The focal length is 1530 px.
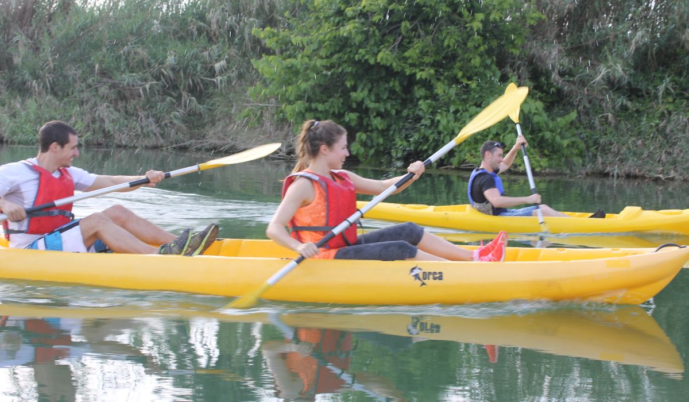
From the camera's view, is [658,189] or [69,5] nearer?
[658,189]

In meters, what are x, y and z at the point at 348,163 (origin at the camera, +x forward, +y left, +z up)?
(27.64, -0.07, 0.68)

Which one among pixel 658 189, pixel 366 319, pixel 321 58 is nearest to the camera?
pixel 366 319

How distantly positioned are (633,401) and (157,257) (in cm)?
383

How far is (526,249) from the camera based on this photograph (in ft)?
30.6

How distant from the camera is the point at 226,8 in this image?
34156 mm

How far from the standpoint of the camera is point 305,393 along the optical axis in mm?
5863

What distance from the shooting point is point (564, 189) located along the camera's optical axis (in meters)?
20.2

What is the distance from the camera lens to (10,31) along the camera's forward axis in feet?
115

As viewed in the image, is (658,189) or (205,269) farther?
(658,189)

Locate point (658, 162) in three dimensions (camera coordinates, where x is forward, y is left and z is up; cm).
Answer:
(2320, -476, 59)

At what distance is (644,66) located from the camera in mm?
25547

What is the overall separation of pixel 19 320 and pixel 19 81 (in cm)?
2672

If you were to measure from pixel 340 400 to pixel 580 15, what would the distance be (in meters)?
21.8

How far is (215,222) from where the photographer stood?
14.3 metres

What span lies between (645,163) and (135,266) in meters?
15.6

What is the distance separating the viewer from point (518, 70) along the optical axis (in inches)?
1033

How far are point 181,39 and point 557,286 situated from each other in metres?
27.7

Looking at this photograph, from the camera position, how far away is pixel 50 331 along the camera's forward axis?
7.43 metres

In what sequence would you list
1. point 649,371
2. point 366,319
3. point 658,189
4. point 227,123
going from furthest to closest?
point 227,123
point 658,189
point 366,319
point 649,371

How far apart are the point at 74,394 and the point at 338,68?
1901 centimetres

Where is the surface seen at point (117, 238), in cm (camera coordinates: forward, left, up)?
(903, 134, -22)

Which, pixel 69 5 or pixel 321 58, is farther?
pixel 69 5
